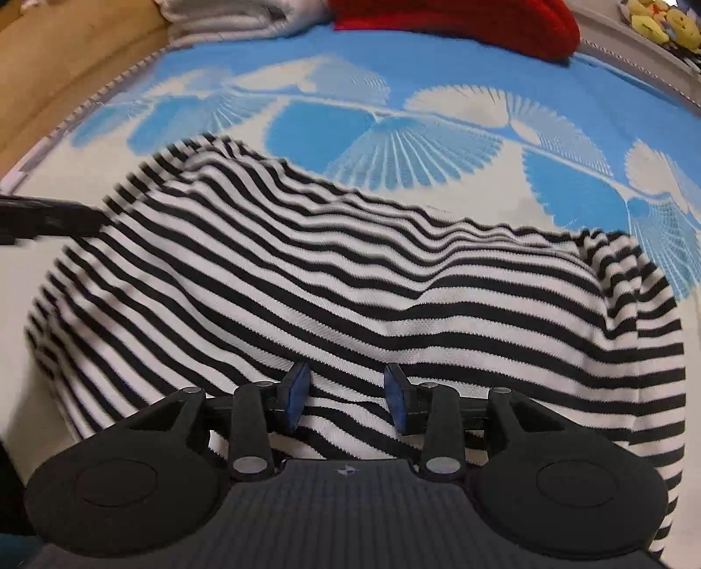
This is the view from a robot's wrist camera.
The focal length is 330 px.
Which has the larger distance to the camera, the garment at pixel (351, 280) or the point at (420, 76)?
Answer: The point at (420, 76).
Which has the larger distance to the camera, the point at (114, 90) or the point at (350, 103)?
Answer: The point at (114, 90).
Which has the larger distance to the camera, the point at (513, 60) or the point at (205, 311)?
Answer: The point at (513, 60).
